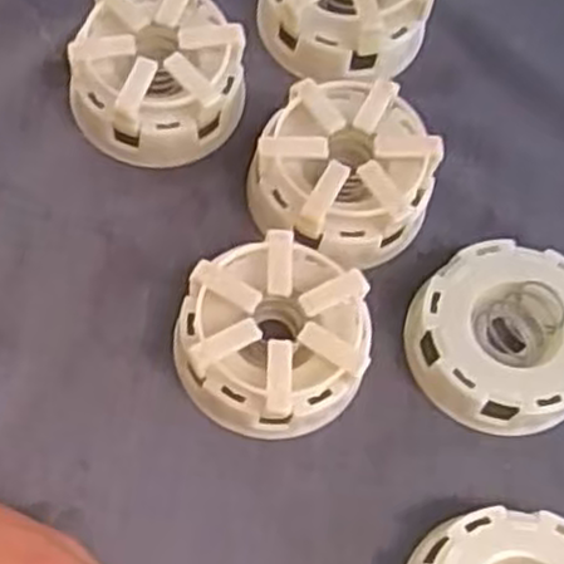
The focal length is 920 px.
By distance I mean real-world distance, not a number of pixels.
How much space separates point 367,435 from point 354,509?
0.087 feet

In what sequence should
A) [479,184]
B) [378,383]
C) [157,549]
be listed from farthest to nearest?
[479,184]
[378,383]
[157,549]

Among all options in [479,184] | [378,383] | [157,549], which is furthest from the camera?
[479,184]

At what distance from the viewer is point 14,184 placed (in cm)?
34.7

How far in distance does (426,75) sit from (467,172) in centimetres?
4.5

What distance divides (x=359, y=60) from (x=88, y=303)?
0.465 ft

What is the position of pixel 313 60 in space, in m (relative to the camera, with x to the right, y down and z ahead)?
(0.012, -0.085, 0.372)

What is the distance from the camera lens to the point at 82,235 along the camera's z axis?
34.0cm

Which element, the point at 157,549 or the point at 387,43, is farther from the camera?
the point at 387,43

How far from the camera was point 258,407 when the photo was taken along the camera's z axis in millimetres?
297

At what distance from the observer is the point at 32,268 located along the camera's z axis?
33.4 centimetres

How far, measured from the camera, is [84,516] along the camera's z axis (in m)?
0.298

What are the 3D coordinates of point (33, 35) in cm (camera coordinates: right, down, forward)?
(-10.1, -10.0, 37.8)

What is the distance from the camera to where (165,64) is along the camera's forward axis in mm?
344

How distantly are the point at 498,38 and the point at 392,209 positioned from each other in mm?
111

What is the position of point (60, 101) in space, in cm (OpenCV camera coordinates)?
(-8.7, -7.1, 36.5)

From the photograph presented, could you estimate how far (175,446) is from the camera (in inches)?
12.27

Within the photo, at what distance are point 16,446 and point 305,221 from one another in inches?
4.96

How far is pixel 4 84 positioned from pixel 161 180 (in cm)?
7.6

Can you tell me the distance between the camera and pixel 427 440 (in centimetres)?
32.1

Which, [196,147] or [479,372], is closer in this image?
[479,372]

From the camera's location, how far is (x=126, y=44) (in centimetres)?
34.5

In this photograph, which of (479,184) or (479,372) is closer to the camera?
(479,372)
